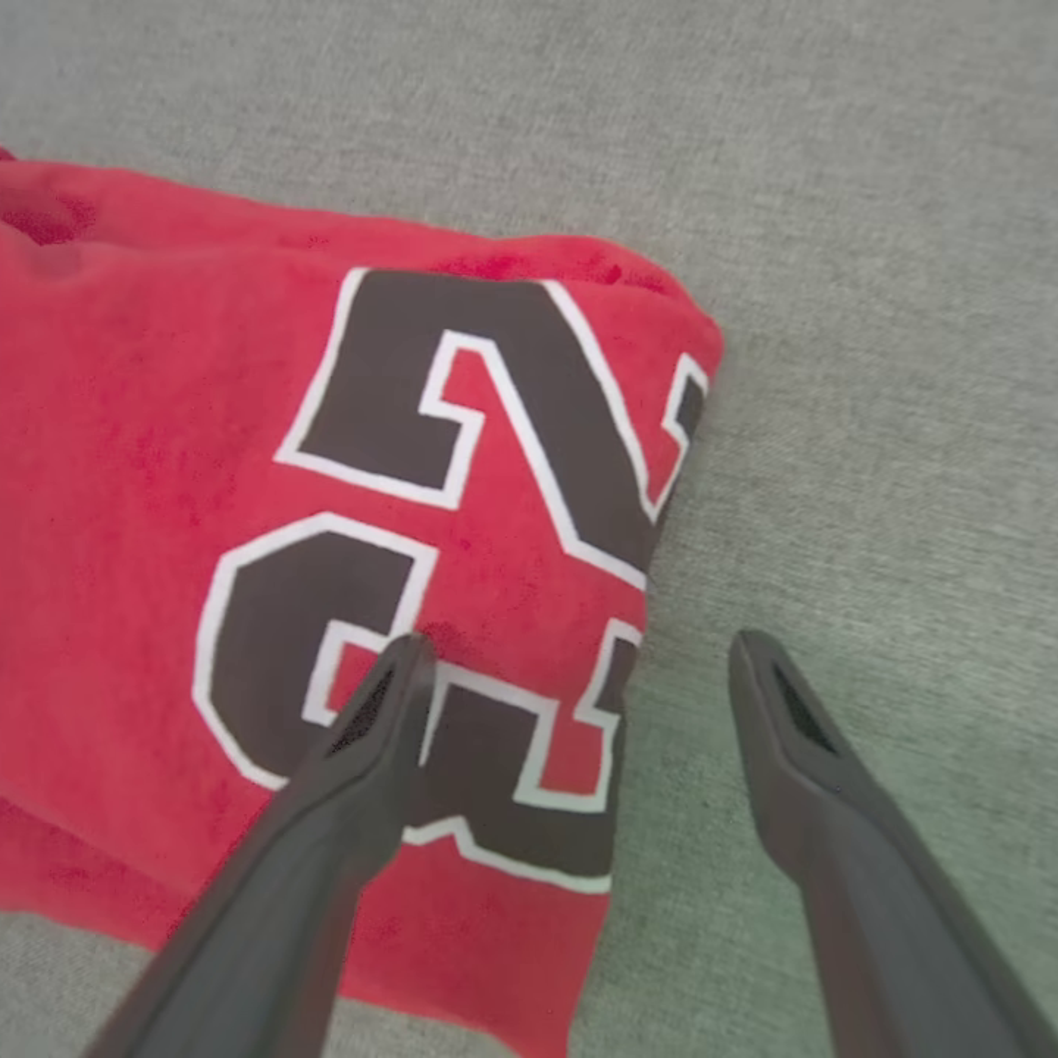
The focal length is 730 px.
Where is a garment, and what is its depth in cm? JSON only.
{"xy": [99, 435], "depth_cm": 11.2}
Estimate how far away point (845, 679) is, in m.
0.136
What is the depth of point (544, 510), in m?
0.108
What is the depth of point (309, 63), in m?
0.190
